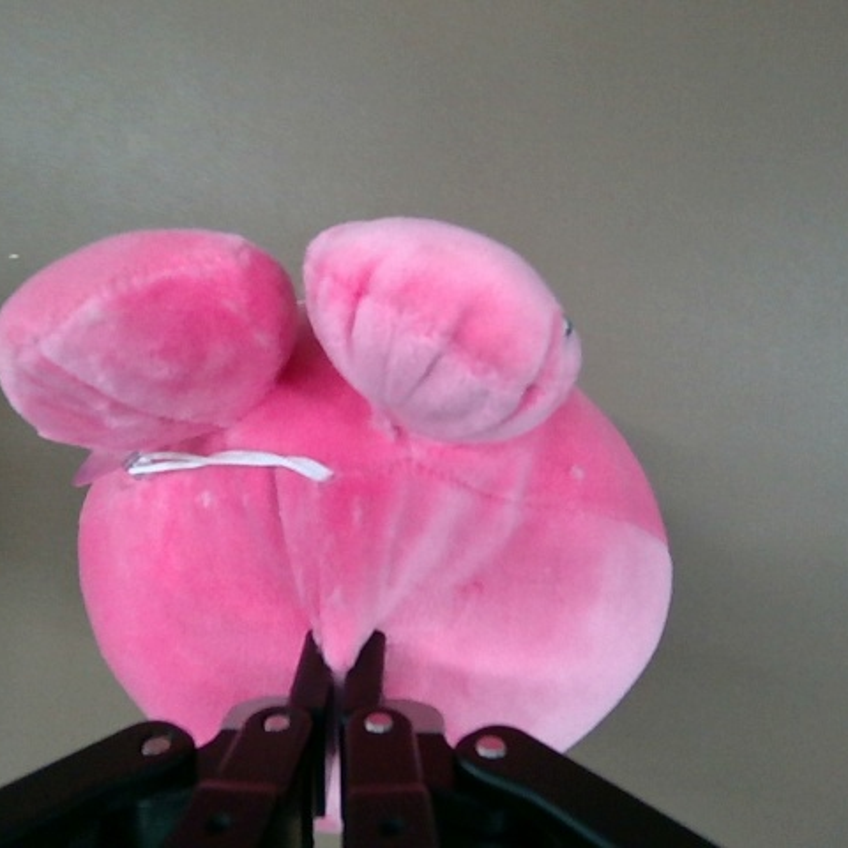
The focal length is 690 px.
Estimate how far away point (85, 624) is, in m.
0.329
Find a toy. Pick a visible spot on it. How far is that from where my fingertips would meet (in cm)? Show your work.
Where the fingertips would meet: pixel (349, 675), depth ≈ 16.4 cm
Toy: pixel (384, 458), depth ≈ 15.8 cm
Ahead = object depth - fingertip depth = 15.8 - 16.4 = -0.6 cm
Right of the fingertips ≈ 0.8 cm
Down from the fingertips ≈ -5.2 cm
Total distance = sqrt(ahead^2 + right^2 + down^2) = sqrt((-0.6)^2 + 0.8^2 + (-5.2)^2) = 5.3 cm
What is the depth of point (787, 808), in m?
0.342
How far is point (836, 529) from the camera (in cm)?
32.2
